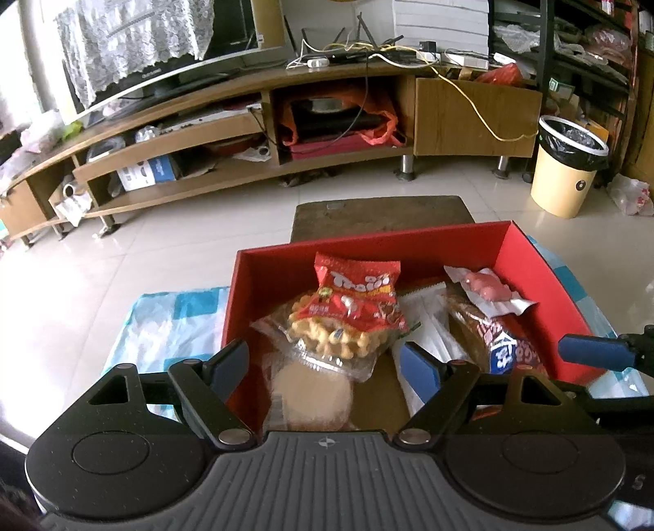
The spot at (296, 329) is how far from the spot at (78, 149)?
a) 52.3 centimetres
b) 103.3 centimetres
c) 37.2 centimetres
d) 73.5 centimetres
b) 103.3 centimetres
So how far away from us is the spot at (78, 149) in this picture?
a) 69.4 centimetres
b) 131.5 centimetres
a) 69.4 centimetres
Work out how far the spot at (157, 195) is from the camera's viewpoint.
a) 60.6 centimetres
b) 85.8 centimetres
b) 85.8 centimetres
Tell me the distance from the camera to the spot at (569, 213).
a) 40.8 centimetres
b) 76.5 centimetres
b) 76.5 centimetres
